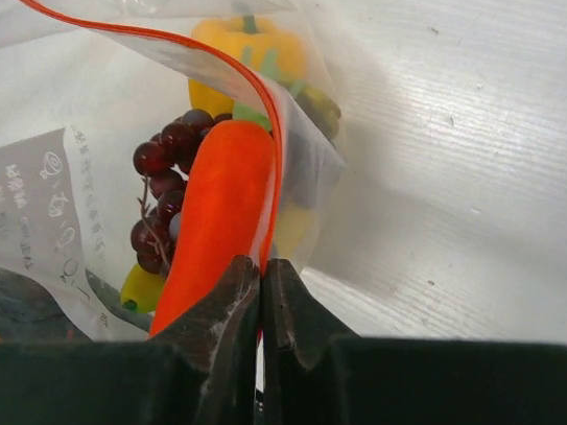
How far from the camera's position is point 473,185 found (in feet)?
0.972

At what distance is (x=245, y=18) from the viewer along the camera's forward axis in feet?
1.150

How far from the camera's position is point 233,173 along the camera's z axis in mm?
196

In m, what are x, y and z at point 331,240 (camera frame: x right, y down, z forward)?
(0.036, 0.021, 0.340)

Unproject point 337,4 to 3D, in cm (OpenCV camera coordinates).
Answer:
(4.0, -15.5, 33.5)

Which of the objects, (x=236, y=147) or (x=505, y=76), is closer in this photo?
(x=236, y=147)

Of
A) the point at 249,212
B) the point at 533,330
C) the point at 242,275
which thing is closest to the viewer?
the point at 242,275

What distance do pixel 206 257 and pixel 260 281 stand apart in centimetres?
6.2

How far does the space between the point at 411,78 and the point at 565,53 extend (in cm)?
9.0

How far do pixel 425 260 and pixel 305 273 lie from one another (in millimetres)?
91

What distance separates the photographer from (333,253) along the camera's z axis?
0.340 metres

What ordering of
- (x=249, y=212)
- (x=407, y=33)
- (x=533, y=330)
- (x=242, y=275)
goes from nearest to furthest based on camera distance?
(x=242, y=275)
(x=249, y=212)
(x=533, y=330)
(x=407, y=33)

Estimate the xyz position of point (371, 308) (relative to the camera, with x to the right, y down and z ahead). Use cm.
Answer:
(6.3, 6.9, 32.8)

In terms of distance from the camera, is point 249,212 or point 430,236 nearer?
point 249,212

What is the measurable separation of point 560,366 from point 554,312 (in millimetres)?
287

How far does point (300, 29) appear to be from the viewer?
337 mm

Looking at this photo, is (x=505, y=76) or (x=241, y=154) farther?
(x=505, y=76)

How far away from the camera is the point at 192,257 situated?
0.186 meters

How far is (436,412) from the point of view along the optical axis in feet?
0.101

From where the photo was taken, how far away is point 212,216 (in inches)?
7.41

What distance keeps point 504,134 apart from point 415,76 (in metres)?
0.070

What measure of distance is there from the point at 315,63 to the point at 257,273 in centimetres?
23.8

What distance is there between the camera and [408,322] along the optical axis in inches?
12.45
